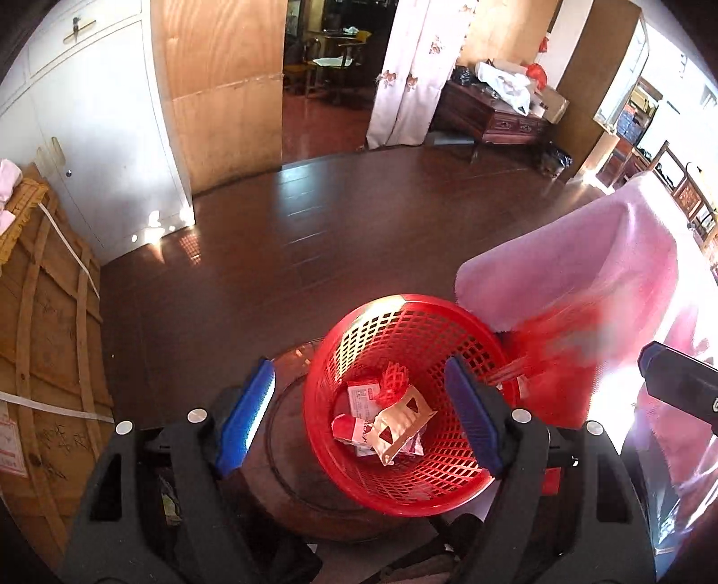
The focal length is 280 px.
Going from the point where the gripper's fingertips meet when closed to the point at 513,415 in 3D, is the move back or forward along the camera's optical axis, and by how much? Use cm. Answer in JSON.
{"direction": "back", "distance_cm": 6.1}

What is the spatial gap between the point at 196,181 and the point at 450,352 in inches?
54.29

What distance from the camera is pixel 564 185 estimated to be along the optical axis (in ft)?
5.939

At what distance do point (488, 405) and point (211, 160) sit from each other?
143.5 centimetres

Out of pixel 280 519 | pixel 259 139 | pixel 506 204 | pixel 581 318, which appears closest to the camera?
pixel 581 318

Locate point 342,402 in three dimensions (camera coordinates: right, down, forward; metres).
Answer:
(-0.024, 0.157, 0.356)

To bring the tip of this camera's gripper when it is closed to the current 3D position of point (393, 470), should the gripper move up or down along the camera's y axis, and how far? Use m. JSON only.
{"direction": "down", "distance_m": 0.195}

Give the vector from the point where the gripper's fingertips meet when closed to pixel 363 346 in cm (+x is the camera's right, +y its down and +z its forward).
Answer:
(0.4, 3.2, 18.0)

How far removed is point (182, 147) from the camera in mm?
950

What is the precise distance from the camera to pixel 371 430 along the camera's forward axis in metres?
0.314

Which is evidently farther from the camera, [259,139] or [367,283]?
[259,139]

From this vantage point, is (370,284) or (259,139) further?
(259,139)

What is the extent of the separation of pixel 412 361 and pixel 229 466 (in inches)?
12.54

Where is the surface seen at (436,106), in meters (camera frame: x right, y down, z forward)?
(0.515, -1.211, 1.509)

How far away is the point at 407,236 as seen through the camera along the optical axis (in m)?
1.133

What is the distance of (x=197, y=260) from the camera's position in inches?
35.02

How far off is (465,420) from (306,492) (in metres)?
0.335

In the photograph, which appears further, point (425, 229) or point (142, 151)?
point (425, 229)

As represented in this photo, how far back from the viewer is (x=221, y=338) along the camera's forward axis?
0.757m

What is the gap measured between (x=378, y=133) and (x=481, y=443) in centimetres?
181.4

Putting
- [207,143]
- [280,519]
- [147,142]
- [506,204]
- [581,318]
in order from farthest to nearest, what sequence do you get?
[506,204] → [207,143] → [147,142] → [280,519] → [581,318]

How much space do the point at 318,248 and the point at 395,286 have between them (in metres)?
0.319

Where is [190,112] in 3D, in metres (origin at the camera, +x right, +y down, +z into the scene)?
(-0.731, -0.756, 0.848)

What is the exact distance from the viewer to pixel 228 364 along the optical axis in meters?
0.719

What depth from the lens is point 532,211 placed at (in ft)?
4.713

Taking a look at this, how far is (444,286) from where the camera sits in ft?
3.347

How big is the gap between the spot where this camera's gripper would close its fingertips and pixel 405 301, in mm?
146
